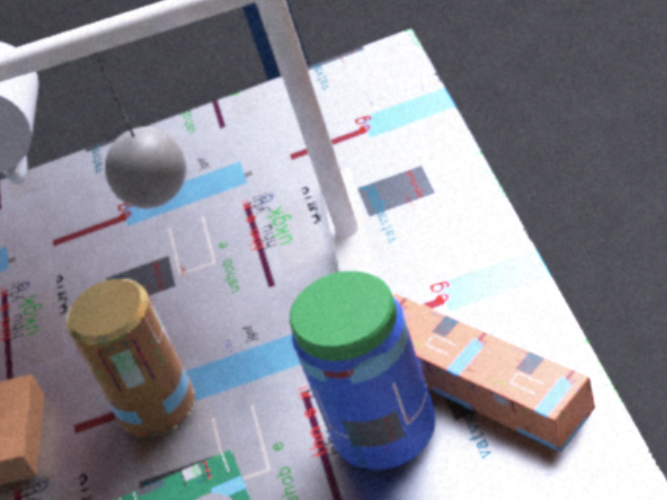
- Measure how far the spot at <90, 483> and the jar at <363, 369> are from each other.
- Roughly 27.2 cm.
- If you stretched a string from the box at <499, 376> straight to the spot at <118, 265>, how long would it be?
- Roughly 40.6 cm.
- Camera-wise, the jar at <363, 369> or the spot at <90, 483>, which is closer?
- The jar at <363, 369>.
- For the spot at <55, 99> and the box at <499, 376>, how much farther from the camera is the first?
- Roughly 163.4 cm.
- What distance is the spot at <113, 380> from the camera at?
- Roughly 97.9 cm.
